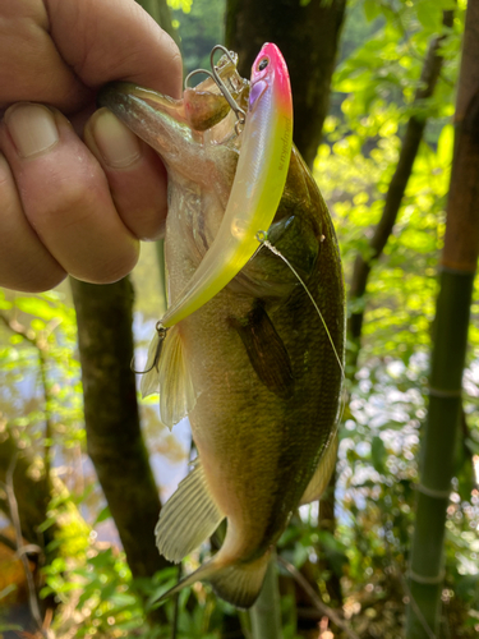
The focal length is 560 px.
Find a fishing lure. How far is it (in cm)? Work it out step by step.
Pixel: (247, 184)
Endpoints: (173, 325), (280, 51)
Size in pixels = √((280 - 173)² + (325 - 51)²) = 294 px
True size ≈ 9.0 cm
Depth = focal length × true size / size in pixels = 560 × 9.0 / 294 = 17.1 cm
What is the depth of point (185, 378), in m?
0.243
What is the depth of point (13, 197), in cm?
22.0
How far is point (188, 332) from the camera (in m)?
0.248
